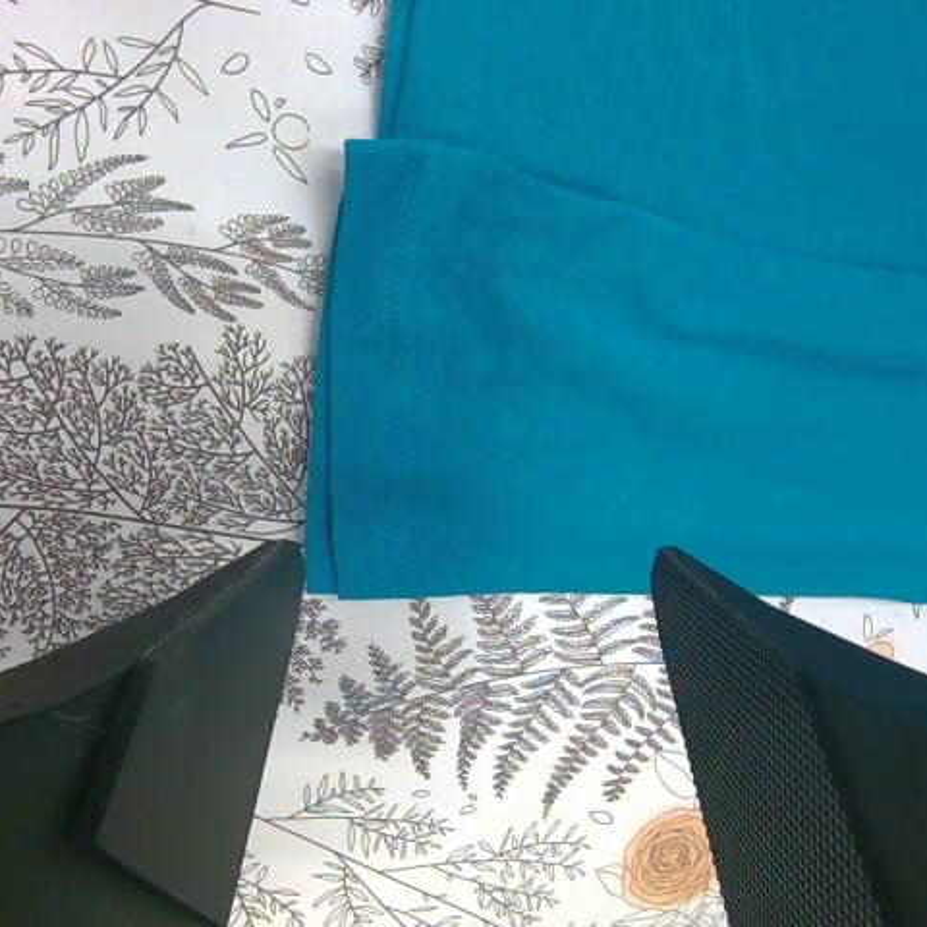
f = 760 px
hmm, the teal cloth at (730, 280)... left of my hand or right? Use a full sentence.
Measured against the claw, the teal cloth at (730, 280) lies right.
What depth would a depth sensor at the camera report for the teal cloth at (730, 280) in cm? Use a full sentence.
The distance from the camera to the teal cloth at (730, 280) is 20.9 cm.
